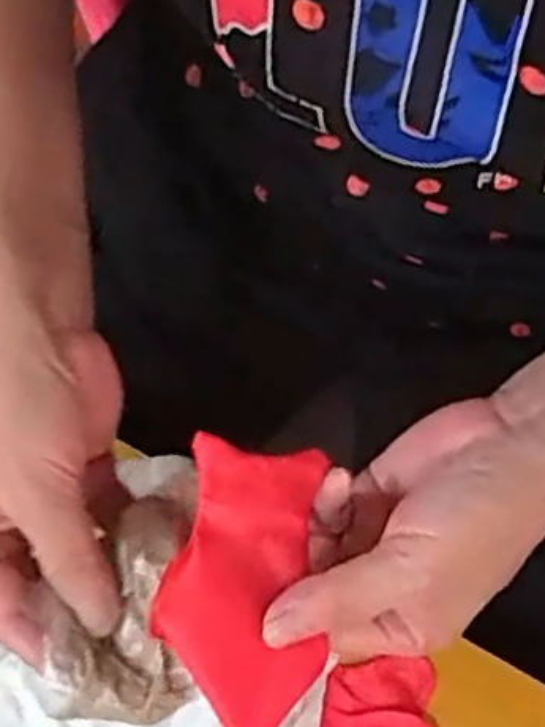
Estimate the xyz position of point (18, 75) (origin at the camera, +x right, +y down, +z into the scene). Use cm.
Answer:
(-9.0, -10.1, 36.3)

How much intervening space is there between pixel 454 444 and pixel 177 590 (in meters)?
0.11

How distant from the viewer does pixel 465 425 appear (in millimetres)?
363

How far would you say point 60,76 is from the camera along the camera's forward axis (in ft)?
1.24

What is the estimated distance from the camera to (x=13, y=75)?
36.1 cm

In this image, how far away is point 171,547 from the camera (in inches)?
13.60

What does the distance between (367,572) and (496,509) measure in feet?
0.16

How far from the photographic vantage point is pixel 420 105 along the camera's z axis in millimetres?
300

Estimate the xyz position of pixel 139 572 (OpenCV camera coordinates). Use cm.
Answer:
(-4.7, 7.4, 34.5)

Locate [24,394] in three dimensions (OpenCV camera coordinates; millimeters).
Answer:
(-80, 10, 322)

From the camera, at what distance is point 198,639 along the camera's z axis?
32.7 cm

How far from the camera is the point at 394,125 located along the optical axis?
0.31 meters

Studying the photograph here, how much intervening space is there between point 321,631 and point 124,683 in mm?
71

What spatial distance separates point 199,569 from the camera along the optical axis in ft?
1.09

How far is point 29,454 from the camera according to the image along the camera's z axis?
0.32m

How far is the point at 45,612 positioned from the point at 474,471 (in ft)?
0.51

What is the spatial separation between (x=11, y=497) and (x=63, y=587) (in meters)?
0.04

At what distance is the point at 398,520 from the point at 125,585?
0.10m
